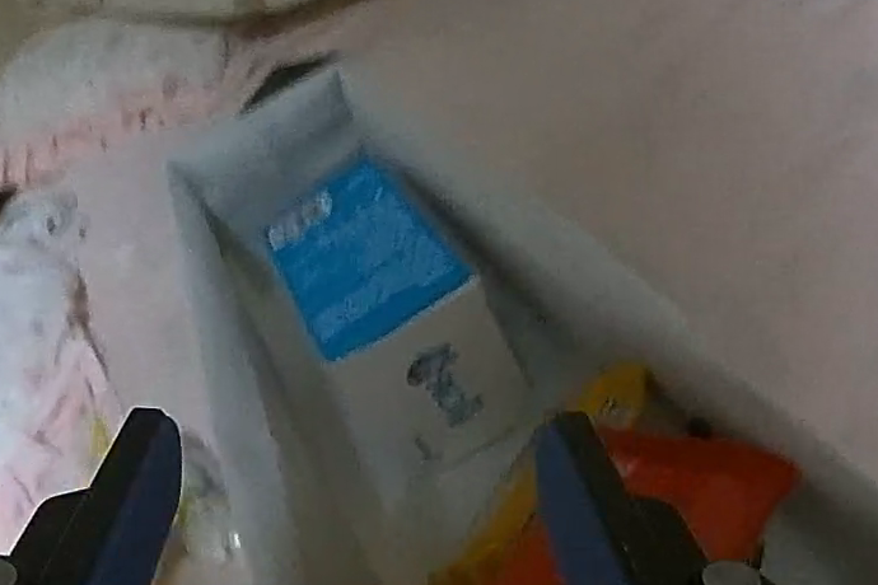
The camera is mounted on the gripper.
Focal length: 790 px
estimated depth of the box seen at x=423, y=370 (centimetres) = 27.0
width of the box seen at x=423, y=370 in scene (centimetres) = 6.0
